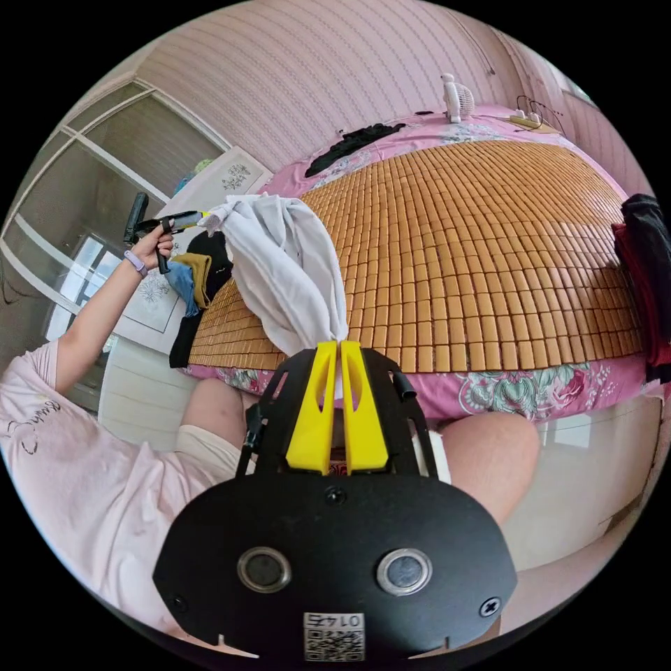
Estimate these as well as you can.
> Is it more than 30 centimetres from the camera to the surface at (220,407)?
yes
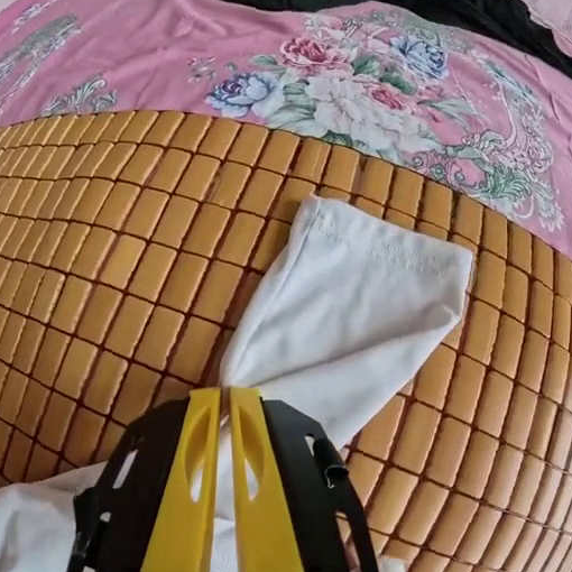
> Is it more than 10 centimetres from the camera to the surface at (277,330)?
yes
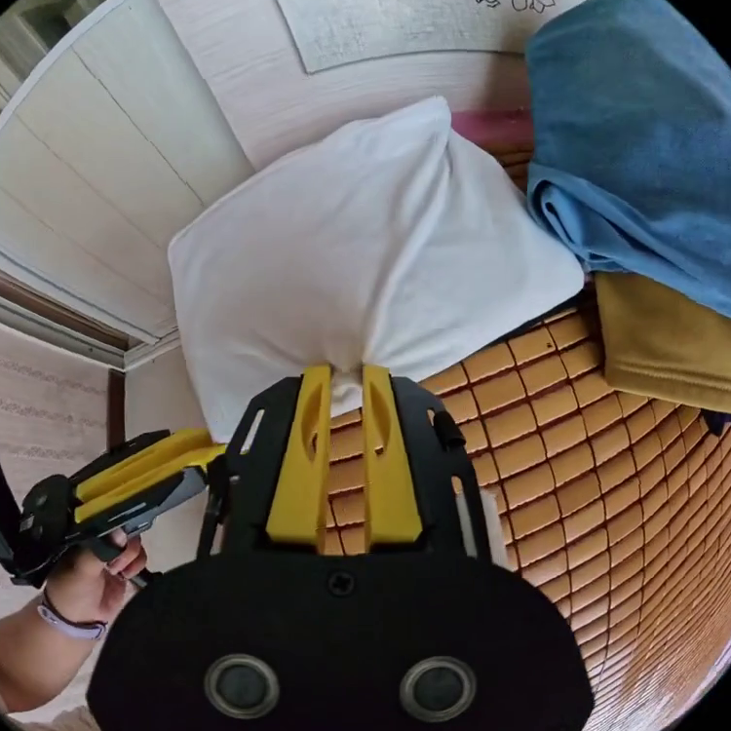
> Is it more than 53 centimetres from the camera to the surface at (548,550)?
no
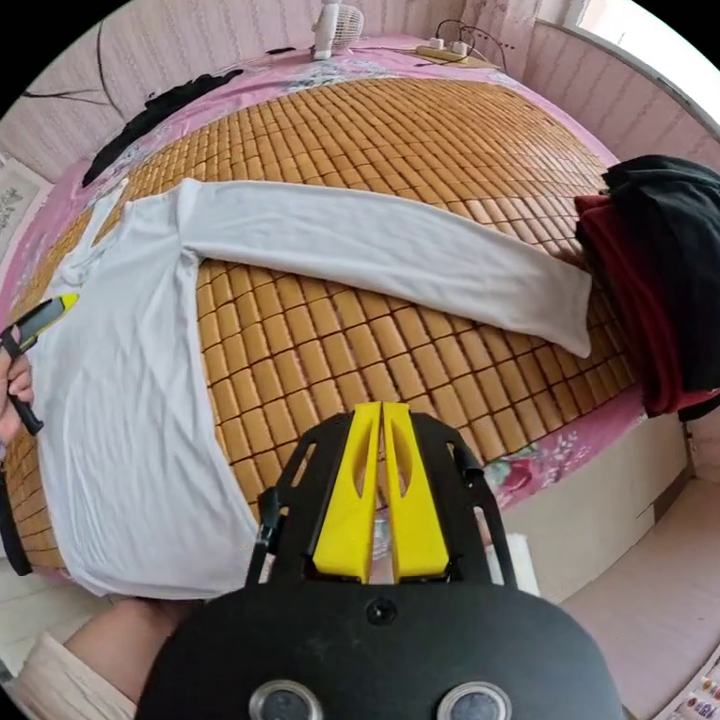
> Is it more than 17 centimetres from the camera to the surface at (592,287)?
yes
